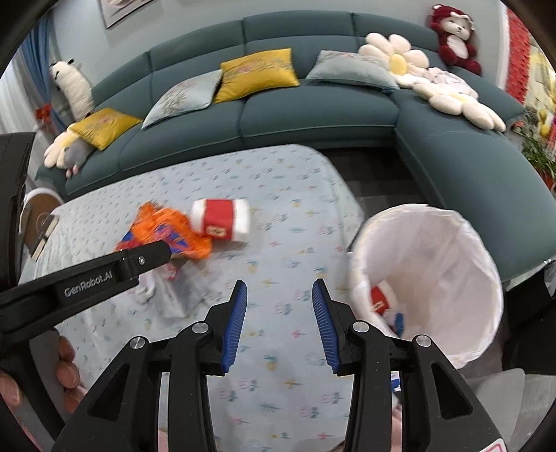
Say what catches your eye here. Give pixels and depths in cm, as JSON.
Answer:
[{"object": "white-lined trash bin", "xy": [434, 289], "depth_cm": 34.2}, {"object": "red cup", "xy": [381, 299], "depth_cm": 40.7}, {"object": "teal corner sofa", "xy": [313, 115], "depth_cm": 77.3}]

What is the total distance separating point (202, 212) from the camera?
0.30 meters

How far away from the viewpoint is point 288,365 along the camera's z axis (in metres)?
0.22

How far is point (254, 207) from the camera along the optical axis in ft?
1.24

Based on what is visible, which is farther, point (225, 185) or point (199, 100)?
point (199, 100)

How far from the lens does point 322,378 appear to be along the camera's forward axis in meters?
0.20

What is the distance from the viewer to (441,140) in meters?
0.53

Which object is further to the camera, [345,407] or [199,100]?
[199,100]

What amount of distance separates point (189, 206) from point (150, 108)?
1.33m

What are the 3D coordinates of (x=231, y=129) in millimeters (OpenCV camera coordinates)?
(-203, -442, 825)

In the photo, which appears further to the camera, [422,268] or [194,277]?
[422,268]

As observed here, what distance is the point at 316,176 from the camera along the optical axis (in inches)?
15.96

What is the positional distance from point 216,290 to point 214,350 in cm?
23.1

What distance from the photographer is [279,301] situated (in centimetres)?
27.0

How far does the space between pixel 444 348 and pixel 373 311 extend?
0.694 ft

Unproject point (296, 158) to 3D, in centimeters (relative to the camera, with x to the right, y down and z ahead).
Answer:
(3.8, -16.6, 45.3)

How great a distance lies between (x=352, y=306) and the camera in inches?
9.79

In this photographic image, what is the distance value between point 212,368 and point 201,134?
3.137 feet
